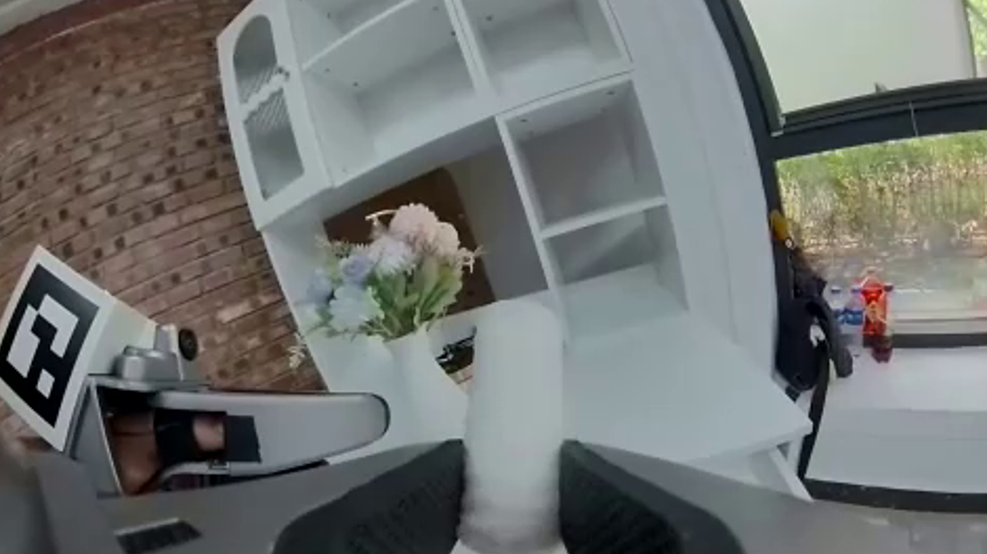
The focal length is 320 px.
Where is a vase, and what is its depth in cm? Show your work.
Location: (435, 403)
Endpoints: (399, 390), (453, 380)
Size in the image = √((453 - 399)² + (390 - 380)²) = 55 px
Actual size ≈ 7.4 cm
Depth = focal length · actual size / size in the image = 320 · 7.4 / 55 = 43.1 cm
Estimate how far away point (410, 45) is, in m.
0.692
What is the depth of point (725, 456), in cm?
29.0
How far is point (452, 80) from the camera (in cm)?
78.5
